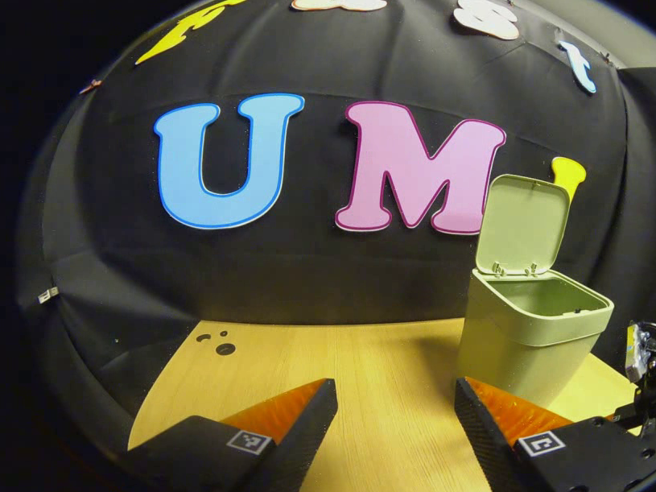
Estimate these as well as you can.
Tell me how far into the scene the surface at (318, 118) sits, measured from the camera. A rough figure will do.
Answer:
Approximately 440 mm.
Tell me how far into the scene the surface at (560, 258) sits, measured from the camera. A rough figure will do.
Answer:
Approximately 535 mm.
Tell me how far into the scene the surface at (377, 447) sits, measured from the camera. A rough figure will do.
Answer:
Approximately 289 mm.
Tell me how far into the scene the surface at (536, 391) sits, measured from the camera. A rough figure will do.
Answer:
Approximately 230 mm.
